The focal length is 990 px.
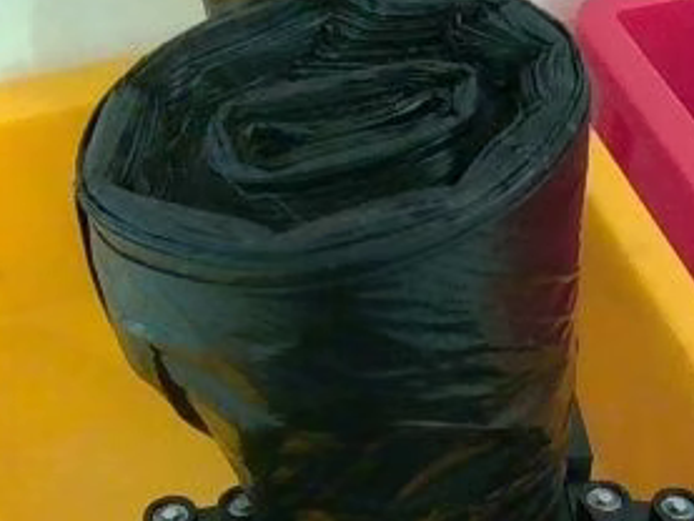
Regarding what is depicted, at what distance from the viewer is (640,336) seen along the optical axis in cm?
20.1

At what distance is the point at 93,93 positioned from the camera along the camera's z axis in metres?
0.25

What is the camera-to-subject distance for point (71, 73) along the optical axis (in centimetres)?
25.4

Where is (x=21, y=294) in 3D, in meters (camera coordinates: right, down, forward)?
(-0.092, 0.010, 0.282)

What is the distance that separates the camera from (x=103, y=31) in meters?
0.25

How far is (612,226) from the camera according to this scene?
0.21 meters

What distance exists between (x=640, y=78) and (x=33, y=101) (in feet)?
0.49

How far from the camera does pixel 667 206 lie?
8.83 inches

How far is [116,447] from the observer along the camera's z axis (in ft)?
0.85

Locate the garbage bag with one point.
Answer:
(341, 276)

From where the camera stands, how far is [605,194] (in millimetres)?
213

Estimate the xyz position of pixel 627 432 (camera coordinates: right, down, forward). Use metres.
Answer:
(0.061, 0.038, 0.212)
